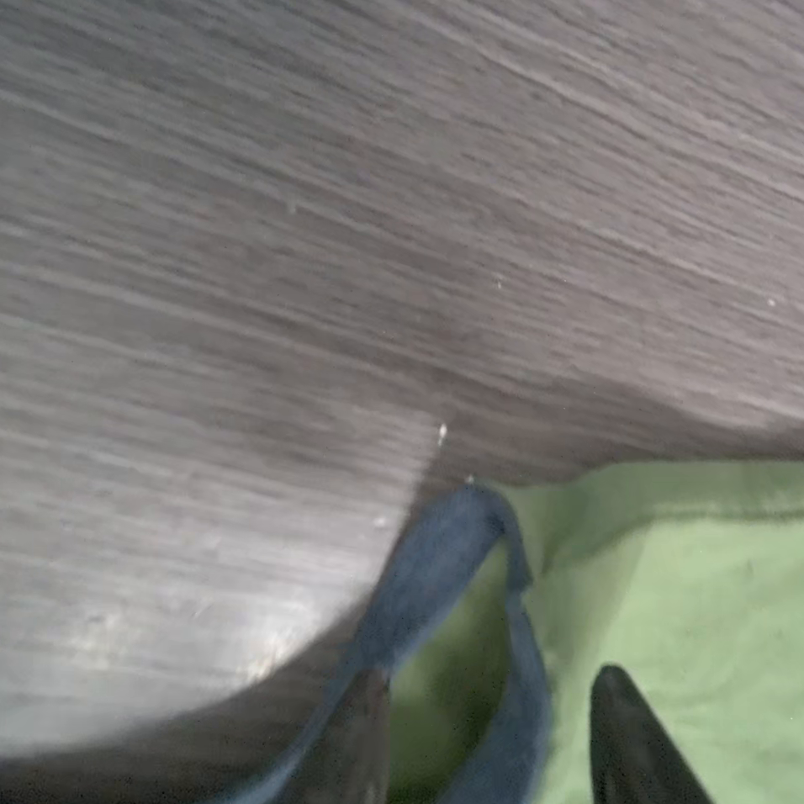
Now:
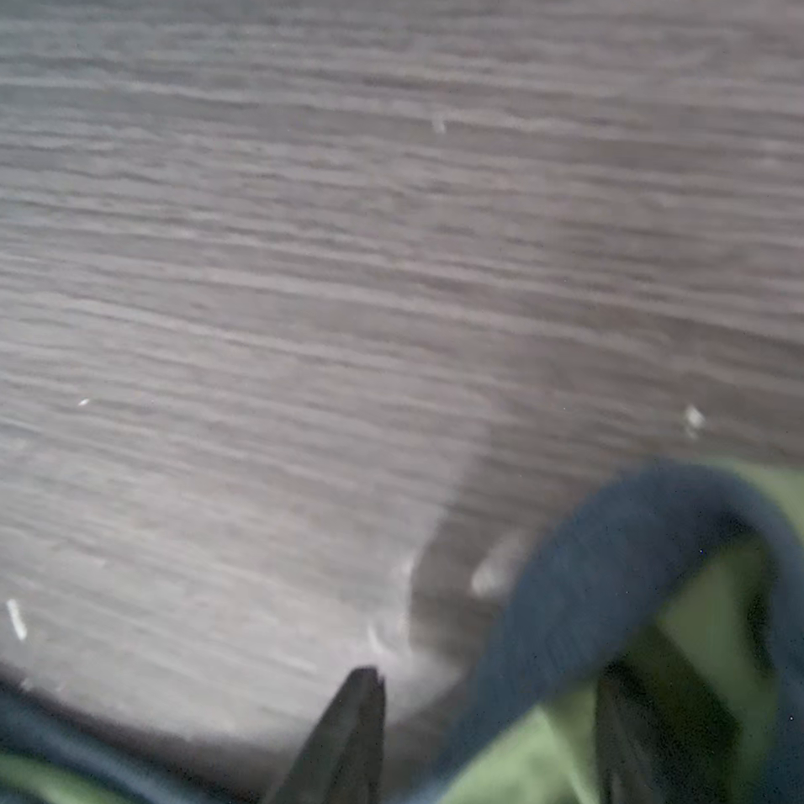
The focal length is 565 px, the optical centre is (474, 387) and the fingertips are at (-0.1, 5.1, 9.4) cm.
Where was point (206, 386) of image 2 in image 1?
[9, 375]
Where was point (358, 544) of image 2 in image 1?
[164, 525]
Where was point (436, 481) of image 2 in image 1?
[248, 471]
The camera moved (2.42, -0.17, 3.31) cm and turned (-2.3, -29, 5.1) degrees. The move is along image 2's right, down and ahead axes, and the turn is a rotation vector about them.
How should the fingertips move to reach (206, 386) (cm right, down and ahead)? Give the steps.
In image 1: (9, 375)
Lens distortion: small
With the camera's turn undone = (9, 375) rotated by (2.3, 29, -5.1) degrees = (369, 378)
Disparity in x = 369 - 206 = 163 px
Pixels from centre = 369 - 474 = -105 px
Depth = (focal length * move right - pixels from centre * move ahead) / disparity = (565 * 2.42 - (-105) * 3.31) / 163 = (1367.3 - (-347.55)) / 163 = 1714.85 / 163 = 10.5 cm
Right of the camera = (x - centre x) * depth / focal length = (206 - 474) * 10.5 / 565 = -5.0 cm
Down from the camera = (y - centre y) * depth / focal length = (386 - 387) * 10.5 / 565 = 0.0 cm
From the fingertips = (right, down, depth) - fingertips = (-5.0, 0.0, 10.5) - (-0.1, 5.1, 9.4) = (-4.9, -5.1, 1.1) cm
Between the fingers? no
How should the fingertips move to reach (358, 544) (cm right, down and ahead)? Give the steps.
In image 1: (164, 525)
Lens distortion: small
With the camera's turn undone = (164, 525) rotated by (2.3, 29, -5.1) degrees = (488, 498)
Disparity in x = 488 - 358 = 130 px
Pixels from centre = 488 - 474 = 14 px
Depth = (focal length * move right - pixels from centre * move ahead) / disparity = (565 * 2.42 - 14 * 3.31) / 130 = (1367.3 - 46.34) / 130 = 1320.96 / 130 = 10.2 cm
Right of the camera = (x - centre x) * depth / focal length = (358 - 474) * 10.2 / 565 = -2.1 cm
Down from the camera = (y - centre y) * depth / focal length = (544 - 387) * 10.2 / 565 = 2.8 cm
From the fingertips = (right, down, depth) - fingertips = (-2.1, 2.8, 10.2) - (-0.1, 5.1, 9.4) = (-2.0, -2.3, 0.8) cm
Between the fingers? no
